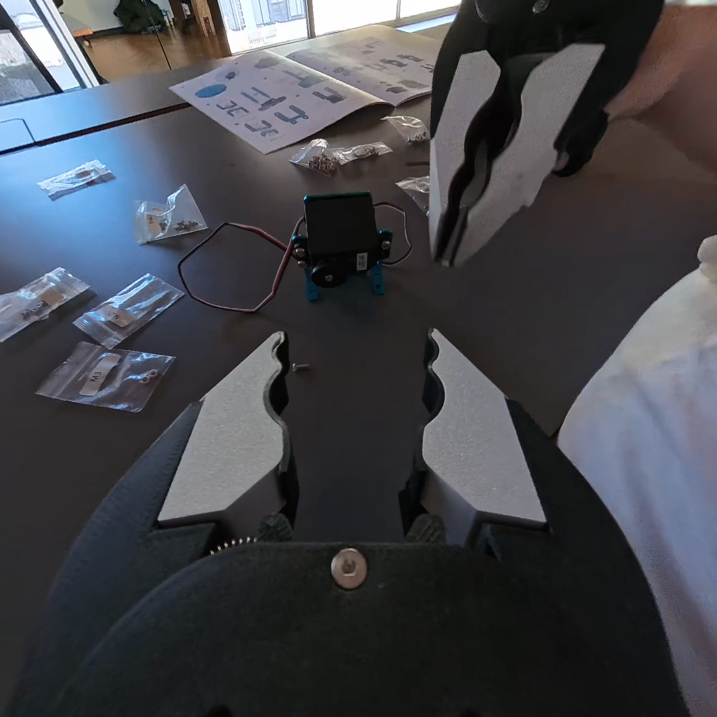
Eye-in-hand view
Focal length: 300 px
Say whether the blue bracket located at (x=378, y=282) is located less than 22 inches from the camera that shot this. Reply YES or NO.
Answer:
YES.
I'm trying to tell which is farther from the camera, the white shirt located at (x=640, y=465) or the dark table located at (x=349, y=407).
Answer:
That's the dark table.
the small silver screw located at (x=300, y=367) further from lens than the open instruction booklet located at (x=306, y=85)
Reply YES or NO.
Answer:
NO.
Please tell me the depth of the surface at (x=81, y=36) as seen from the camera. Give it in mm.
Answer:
Maybe 2119 millimeters.
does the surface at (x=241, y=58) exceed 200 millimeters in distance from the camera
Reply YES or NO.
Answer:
YES.
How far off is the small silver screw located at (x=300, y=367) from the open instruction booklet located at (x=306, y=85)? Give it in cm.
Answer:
Around 45.9 centimeters, point to point.
